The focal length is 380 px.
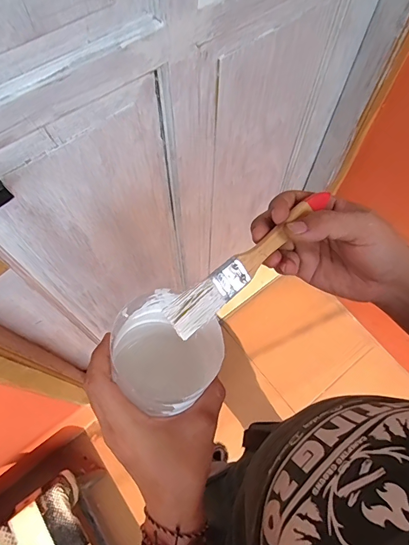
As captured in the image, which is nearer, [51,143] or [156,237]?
[51,143]

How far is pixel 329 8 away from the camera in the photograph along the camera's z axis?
0.566 m

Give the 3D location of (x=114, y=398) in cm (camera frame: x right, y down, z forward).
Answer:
(-6.6, 9.3, 27.7)

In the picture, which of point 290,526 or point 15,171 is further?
point 15,171

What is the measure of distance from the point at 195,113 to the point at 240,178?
0.853 ft

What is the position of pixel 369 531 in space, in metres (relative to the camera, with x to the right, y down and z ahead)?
(0.102, 0.160, 0.233)

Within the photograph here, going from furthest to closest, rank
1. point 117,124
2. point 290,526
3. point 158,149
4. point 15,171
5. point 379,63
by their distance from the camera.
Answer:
point 379,63
point 158,149
point 117,124
point 15,171
point 290,526

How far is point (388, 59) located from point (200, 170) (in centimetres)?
37.7

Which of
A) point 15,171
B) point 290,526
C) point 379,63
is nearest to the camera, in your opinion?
point 290,526

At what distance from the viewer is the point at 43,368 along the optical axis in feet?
2.226

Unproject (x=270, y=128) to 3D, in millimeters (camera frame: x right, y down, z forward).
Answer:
(126, -275, 722)

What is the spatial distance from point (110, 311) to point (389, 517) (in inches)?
28.63

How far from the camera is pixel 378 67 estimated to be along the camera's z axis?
67.8 cm

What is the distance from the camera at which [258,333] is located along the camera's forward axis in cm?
128.7

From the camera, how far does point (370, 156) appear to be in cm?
86.6

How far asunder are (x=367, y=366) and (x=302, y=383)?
0.210 metres

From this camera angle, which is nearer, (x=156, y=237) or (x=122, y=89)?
(x=122, y=89)

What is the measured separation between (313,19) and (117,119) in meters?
0.345

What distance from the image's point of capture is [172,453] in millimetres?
282

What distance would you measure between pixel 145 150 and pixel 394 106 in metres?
0.512

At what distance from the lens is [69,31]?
35.7cm

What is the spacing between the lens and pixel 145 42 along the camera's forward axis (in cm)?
40.1

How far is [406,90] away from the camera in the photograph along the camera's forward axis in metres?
0.688
